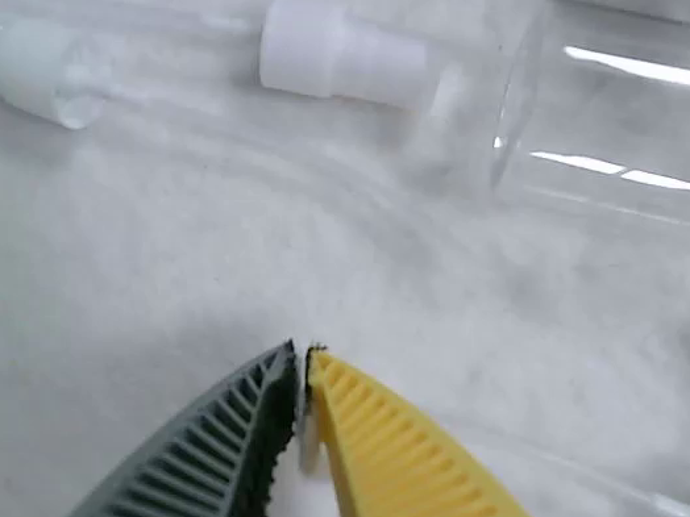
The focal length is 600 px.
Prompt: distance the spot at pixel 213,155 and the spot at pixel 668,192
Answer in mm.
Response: 116

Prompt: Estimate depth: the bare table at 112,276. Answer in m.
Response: 0.154

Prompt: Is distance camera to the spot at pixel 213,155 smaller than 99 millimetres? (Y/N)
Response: N

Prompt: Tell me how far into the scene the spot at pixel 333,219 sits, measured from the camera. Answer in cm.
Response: 15.6

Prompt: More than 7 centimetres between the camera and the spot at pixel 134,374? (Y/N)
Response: Y

